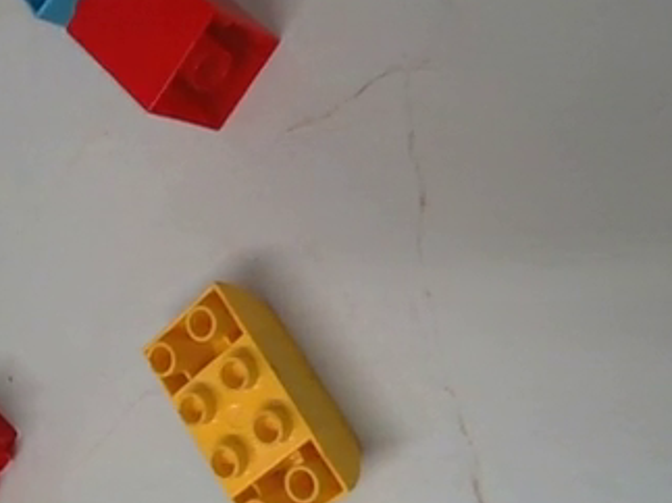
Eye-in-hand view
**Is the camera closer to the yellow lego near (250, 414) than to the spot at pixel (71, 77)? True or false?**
True.

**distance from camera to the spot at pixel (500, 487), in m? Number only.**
0.197

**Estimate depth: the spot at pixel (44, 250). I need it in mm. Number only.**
265

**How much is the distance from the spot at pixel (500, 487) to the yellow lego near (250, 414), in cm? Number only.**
6.4

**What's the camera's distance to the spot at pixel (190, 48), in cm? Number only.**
20.2

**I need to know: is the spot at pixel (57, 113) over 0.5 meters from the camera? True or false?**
False.

